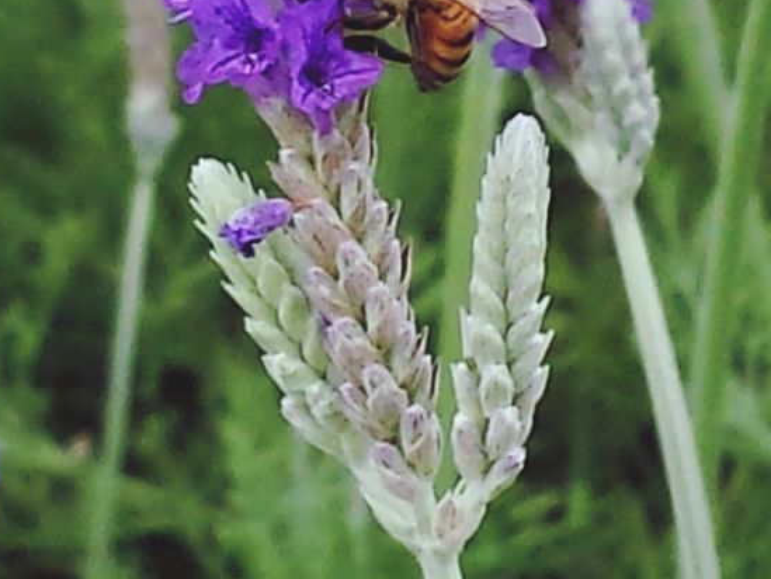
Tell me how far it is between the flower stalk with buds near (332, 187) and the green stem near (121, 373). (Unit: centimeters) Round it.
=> 10 centimeters
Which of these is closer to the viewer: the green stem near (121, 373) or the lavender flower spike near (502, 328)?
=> the lavender flower spike
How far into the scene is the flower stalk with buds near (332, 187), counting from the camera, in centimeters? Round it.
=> 15 centimeters
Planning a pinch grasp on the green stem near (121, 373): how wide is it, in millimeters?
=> 2 millimeters
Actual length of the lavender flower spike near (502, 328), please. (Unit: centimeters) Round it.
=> 2 centimeters
